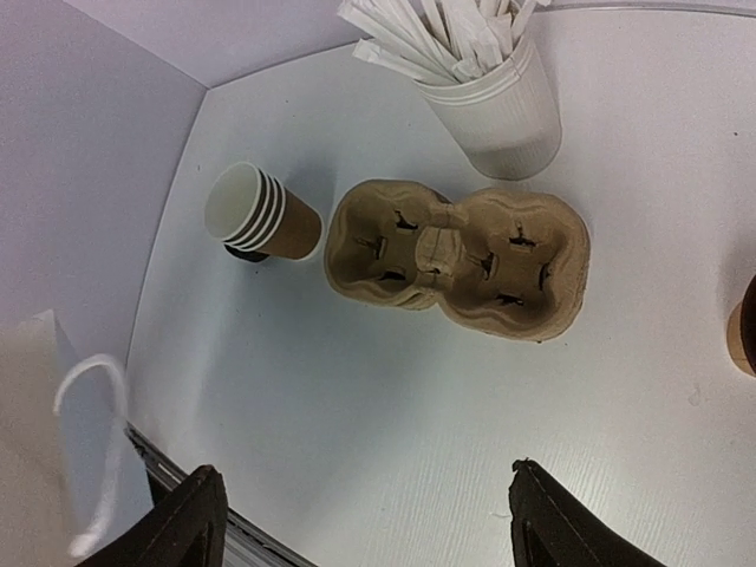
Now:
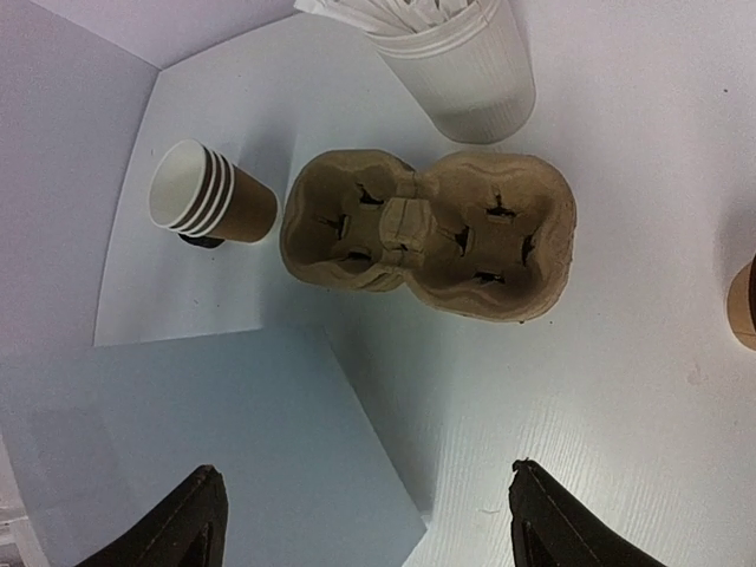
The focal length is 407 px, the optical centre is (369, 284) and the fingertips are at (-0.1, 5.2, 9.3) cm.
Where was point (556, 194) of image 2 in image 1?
[571, 230]
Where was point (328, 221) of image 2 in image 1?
[367, 242]
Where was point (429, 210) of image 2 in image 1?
[459, 239]
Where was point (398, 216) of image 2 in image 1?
[432, 243]
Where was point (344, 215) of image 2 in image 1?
[381, 237]
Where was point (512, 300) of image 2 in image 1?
[528, 321]
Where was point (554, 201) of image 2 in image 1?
[569, 236]
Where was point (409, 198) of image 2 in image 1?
[442, 227]
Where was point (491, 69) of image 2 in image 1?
[522, 116]
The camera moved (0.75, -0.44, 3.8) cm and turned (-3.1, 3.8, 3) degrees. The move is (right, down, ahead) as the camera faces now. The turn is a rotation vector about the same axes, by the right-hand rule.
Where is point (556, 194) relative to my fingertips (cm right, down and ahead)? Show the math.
Same point in image 1: (571, 230)
Lens distortion: too large to triangulate
Depth ≈ 21.9 cm
Right of the camera ≈ 11.1 cm
Down from the camera ≈ -5.3 cm
From the fingertips = (right, down, depth) - fingertips = (11.1, -5.3, 21.9) - (-0.1, 5.2, 9.3) = (11.2, -10.5, 12.6) cm
Would the fingertips close on that exact spot? no
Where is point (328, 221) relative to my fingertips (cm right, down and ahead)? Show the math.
Same point in image 1: (367, 242)
Lens distortion: small
Without the rotation = (367, 242) rotated by (3.1, -3.8, -3) degrees = (337, 220)
Disparity in x = 337 - 328 = 9 px, too small to triangulate
Depth ≈ 33.1 cm
Right of the camera = (x - centre x) · depth / focal length = (328 - 369) · 33.1 / 407 = -3.3 cm
Down from the camera = (y - centre y) · depth / focal length = (221 - 284) · 33.1 / 407 = -5.1 cm
From the fingertips = (right, down, depth) - fingertips = (-3.3, -5.1, 33.1) - (-0.1, 5.2, 9.3) = (-3.2, -10.3, 23.8) cm
Would the fingertips close on that exact spot? no
